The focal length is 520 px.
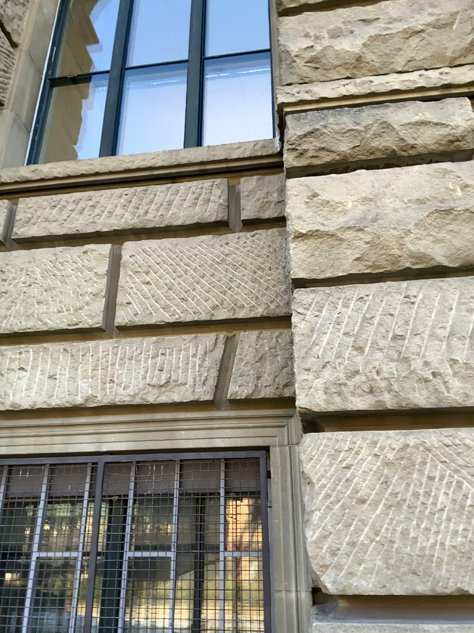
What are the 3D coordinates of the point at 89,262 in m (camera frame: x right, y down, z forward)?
(-0.70, -0.23, 2.50)

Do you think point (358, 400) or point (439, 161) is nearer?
point (358, 400)

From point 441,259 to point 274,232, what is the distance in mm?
816

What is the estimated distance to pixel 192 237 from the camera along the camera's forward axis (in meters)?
2.46

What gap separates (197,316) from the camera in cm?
228

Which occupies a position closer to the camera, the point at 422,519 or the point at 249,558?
the point at 422,519

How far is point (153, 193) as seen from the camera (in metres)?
2.59

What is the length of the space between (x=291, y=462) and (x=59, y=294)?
1.30 meters

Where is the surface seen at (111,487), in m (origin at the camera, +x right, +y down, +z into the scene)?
(-0.53, 0.75, 2.22)

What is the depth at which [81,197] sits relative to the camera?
2.65m

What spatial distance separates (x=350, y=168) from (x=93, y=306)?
1273 mm

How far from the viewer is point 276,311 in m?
2.24

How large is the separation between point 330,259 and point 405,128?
63cm

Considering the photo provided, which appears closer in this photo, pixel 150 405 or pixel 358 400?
pixel 358 400

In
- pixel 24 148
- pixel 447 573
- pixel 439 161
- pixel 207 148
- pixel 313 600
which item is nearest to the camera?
pixel 447 573

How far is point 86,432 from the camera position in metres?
2.22

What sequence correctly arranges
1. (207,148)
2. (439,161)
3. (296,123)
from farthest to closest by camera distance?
1. (207,148)
2. (296,123)
3. (439,161)

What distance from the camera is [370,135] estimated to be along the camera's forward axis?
2.07 m

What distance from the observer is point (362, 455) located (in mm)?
1561

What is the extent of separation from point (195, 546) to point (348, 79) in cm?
211

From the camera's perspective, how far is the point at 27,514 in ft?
7.38

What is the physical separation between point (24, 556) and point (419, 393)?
1.63m

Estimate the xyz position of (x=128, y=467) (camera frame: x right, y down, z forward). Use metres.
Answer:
(-0.46, 0.67, 2.22)
